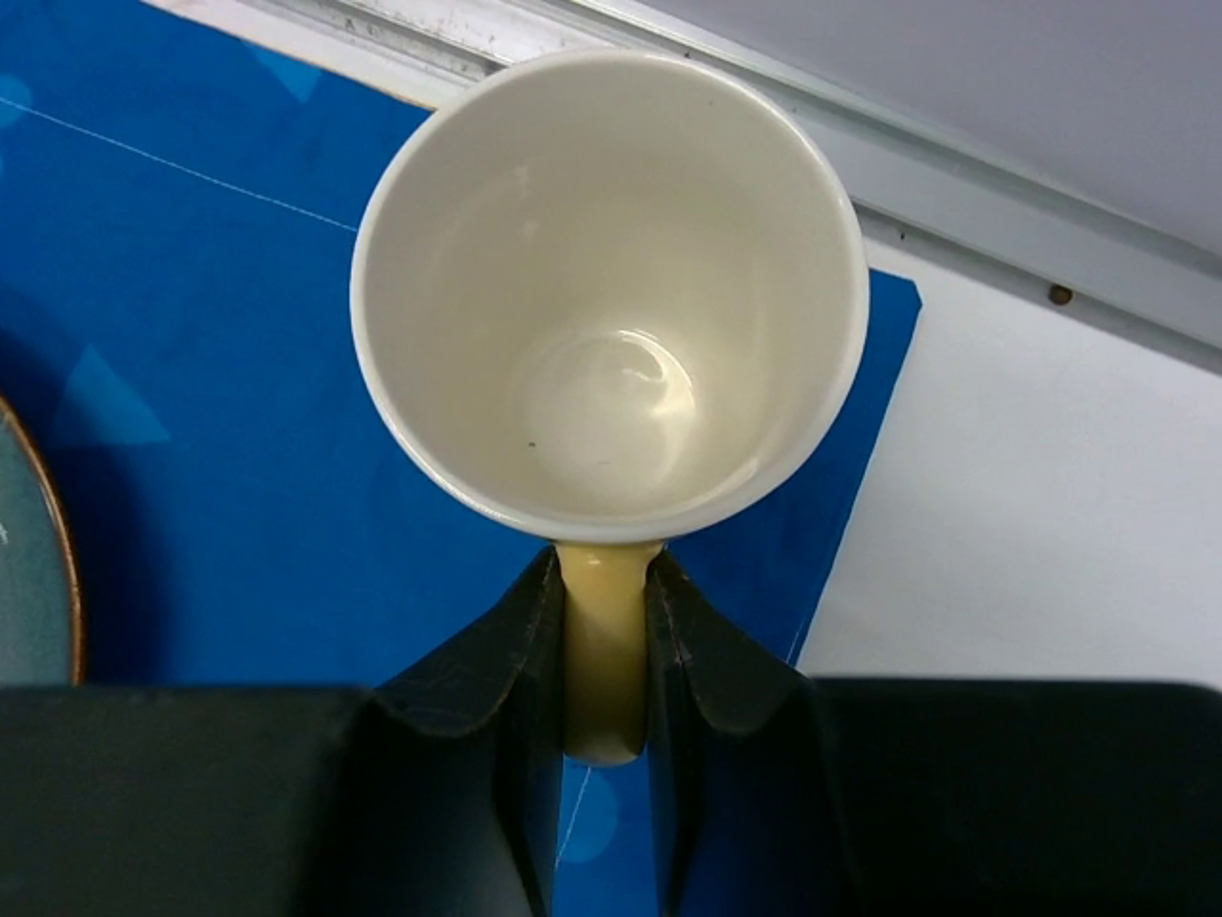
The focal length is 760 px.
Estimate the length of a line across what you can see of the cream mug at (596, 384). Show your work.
Physical size ~ 7.3 cm
Edges: (356, 244), (774, 488)
Size in pixels = sqrt((774 - 356)**2 + (488 - 244)**2) = 484 px
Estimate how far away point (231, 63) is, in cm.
22.3
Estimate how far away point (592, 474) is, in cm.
15.6
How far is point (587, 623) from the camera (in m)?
0.120
